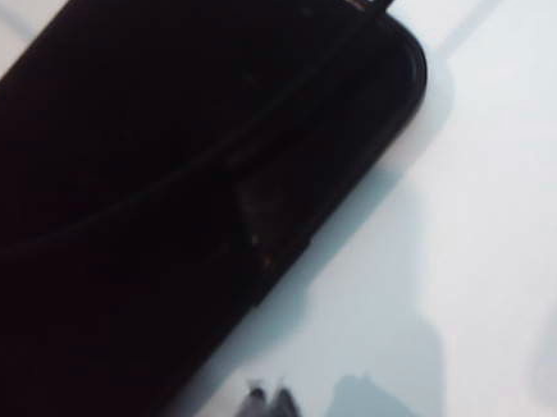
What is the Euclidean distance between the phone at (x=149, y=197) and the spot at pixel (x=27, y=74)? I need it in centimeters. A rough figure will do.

4 cm

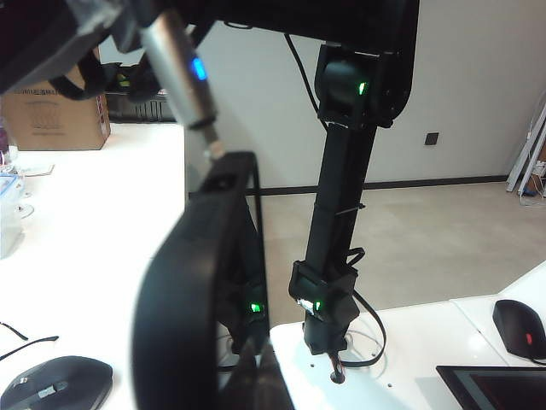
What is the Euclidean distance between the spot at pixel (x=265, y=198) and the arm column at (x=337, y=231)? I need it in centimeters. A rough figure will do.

217 cm

